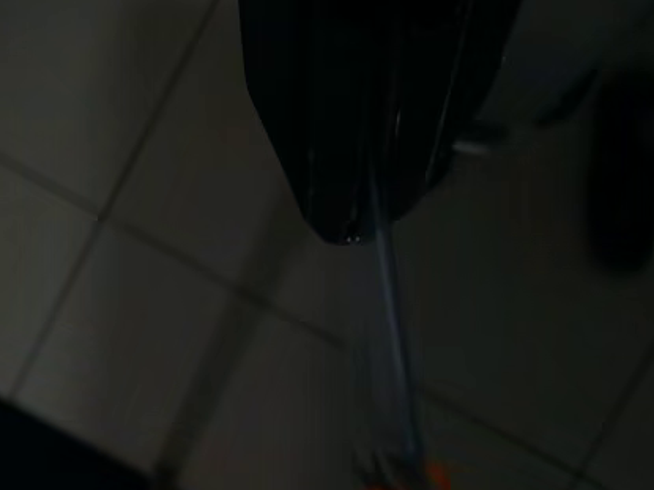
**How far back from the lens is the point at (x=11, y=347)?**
~69.4 centimeters

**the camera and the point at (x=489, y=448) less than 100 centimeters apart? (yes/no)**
Yes

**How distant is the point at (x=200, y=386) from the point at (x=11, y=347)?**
~21.8 centimeters

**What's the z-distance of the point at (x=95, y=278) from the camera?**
~70.9 centimeters

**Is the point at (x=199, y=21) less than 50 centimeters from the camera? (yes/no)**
No

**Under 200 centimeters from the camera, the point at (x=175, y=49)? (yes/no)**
Yes

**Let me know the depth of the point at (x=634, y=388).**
~70.6 centimeters

